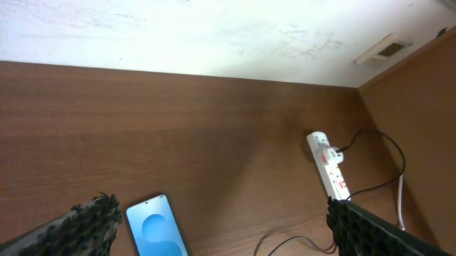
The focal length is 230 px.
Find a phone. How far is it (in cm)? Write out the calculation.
Pixel: (159, 241)
Edge pixels: (134, 239), (177, 224)
Size in the image = sqrt((177 - 134)^2 + (239 - 224)^2) = 46 px
Physical size: about 7.3 cm
Depth = focal length * physical size / size in the image = 230 * 7.3 / 46 = 36.5 cm
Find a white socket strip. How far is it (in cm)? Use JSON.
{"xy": [317, 139], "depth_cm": 67.2}
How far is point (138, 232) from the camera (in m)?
0.384
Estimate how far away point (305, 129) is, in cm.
70.3
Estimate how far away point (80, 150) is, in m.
0.405
